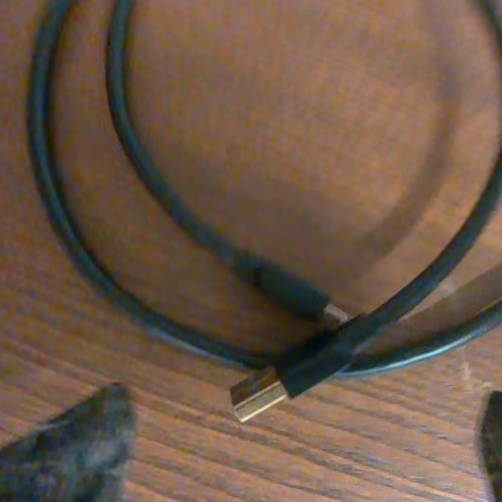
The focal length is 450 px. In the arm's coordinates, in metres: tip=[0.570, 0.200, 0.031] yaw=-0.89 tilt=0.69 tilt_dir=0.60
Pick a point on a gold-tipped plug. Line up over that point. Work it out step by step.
Gold-tipped plug: pixel (257, 395)
Going straight down, the gripper lands at: (306, 401)
Gap right in the image ≈ -0.013 m
Gap up in the image ≈ 0.001 m
Image right, in the arm's axes = (cos(yaw), sin(yaw)) = (cos(-0.89), sin(-0.89)) = (0.629, -0.777)
Image up, in the arm's axes = (-sin(yaw), cos(yaw)) = (0.777, 0.629)
Move = gap right * image right + gap up * image up = -0.013 * (0.629, -0.777) + 0.001 * (0.777, 0.629) = (-0.007, 0.011) m
Target = tip + move = (0.570, 0.200) + (-0.007, 0.011) = (0.563, 0.211) m
Length of the move = sqrt((-0.007)^2 + 0.011^2) = 0.013 m
Lined up to begin with (within 0.02 m)? 0.013 < 0.02, so yes
